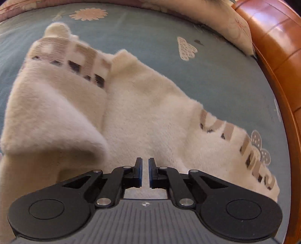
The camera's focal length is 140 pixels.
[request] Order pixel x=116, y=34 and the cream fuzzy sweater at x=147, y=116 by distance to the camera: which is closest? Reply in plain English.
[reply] Closer: the cream fuzzy sweater at x=147, y=116
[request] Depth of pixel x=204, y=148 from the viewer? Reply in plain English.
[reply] About 0.210 metres from the camera.
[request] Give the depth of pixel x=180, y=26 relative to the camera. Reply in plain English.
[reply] The camera is 0.436 metres from pixel x=180, y=26.
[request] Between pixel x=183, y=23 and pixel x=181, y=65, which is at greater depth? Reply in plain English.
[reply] Pixel x=183, y=23 sits farther back.
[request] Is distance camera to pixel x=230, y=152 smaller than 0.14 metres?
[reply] no
